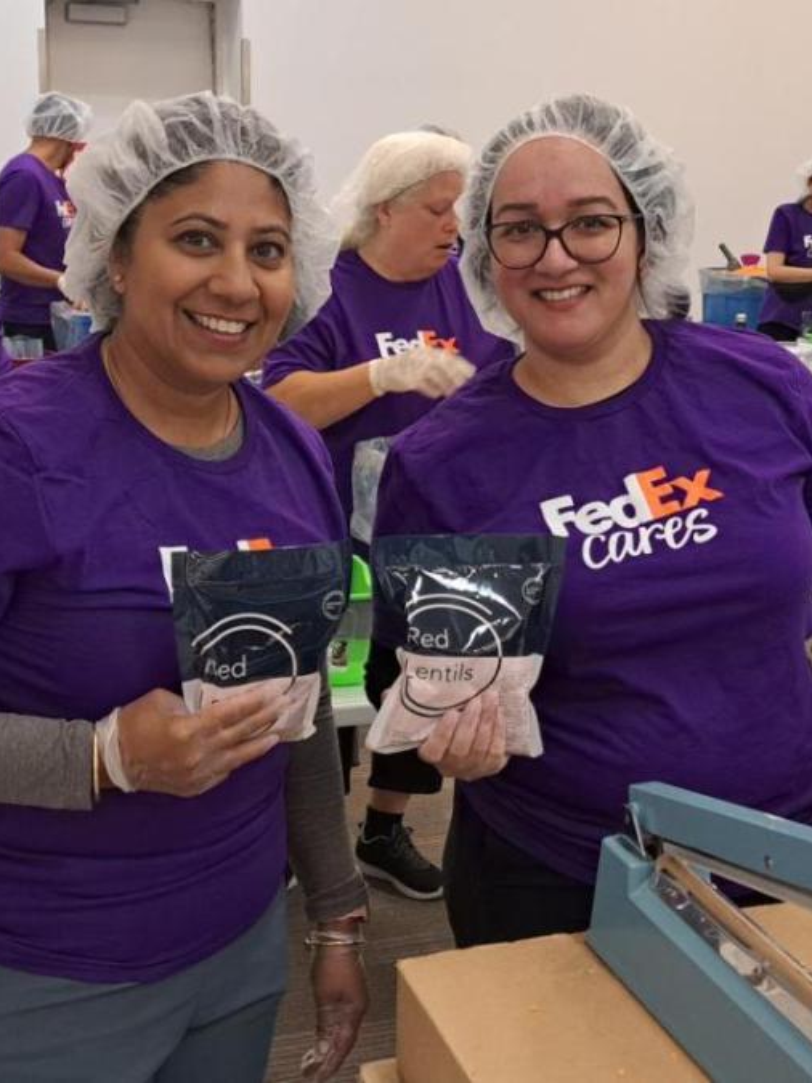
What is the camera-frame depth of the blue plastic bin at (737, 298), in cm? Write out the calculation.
Edge pixels: (700, 292), (765, 292)
Real size across the line of sight ≈ 31.8 cm
Apparent size = 765 − 700 = 65 px
Focal length ≈ 1310 px
Depth = focal length × real size / apparent size = 1310 × 31.8 / 65 = 640.9 cm
